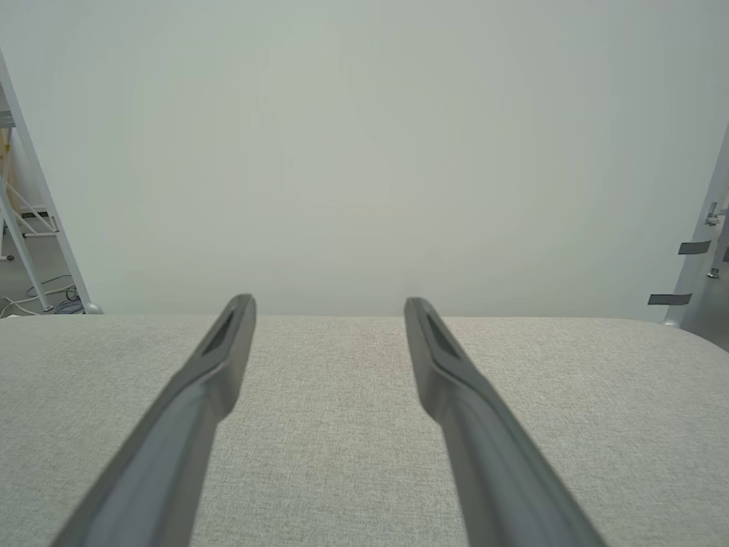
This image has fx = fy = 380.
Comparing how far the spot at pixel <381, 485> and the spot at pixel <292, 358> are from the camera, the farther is the spot at pixel <292, 358>.
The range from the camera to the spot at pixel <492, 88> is 55.6 centimetres.
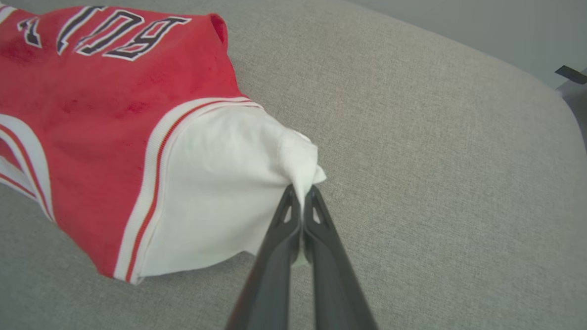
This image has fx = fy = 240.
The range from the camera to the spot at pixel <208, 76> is 19.2 centimetres.
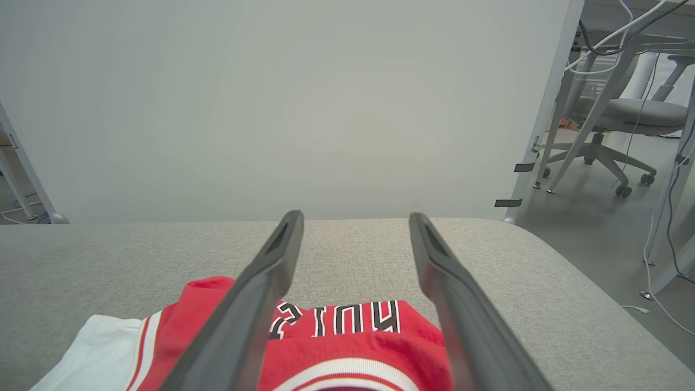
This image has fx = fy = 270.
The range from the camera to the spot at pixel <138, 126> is 56.4 centimetres.
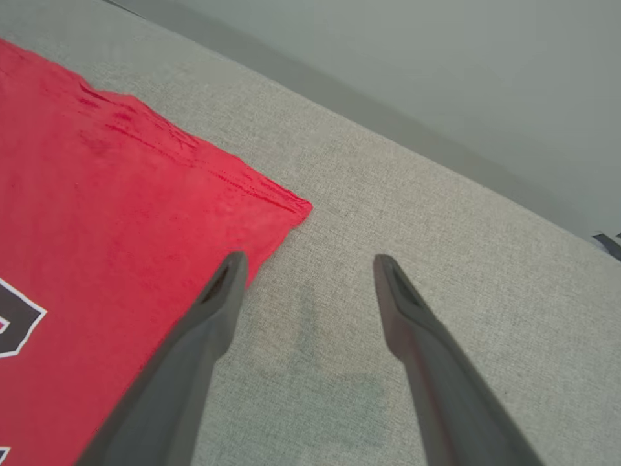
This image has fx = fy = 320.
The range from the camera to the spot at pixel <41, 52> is 22.4 centimetres.
